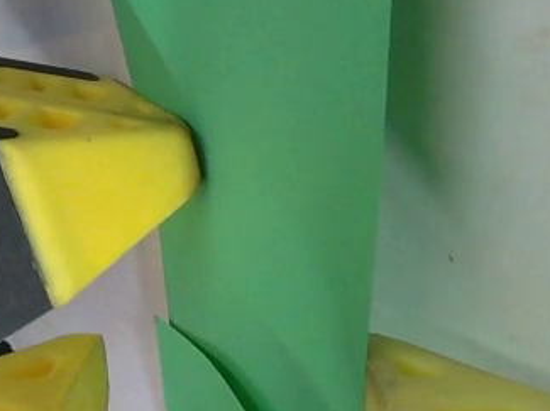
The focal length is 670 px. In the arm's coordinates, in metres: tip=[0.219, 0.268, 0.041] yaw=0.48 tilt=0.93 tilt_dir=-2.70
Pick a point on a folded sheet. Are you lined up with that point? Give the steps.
Folded sheet: pixel (269, 146)
Spot straight below the gripper: (354, 295)
Error right in the picture ≈ -0.024 m
Error up in the picture ≈ 0.017 m
Picture right, in the arm's axes = (cos(yaw), sin(yaw)) = (cos(0.48), sin(0.48)) = (0.887, 0.462)
Picture up, in the arm's axes = (-sin(yaw), cos(yaw)) = (-0.462, 0.887)
Move = error right × picture right + error up × picture up = -0.024 × (0.887, 0.462) + 0.017 × (-0.462, 0.887) = (-0.029, 0.004) m
Target = tip + move = (0.219, 0.268) + (-0.029, 0.004) = (0.190, 0.272) m
Distance to move = √((-0.029)² + 0.004²) = 0.029 m
Lined up (within 0.02 m)? 0.029 ≥ 0.02, so no
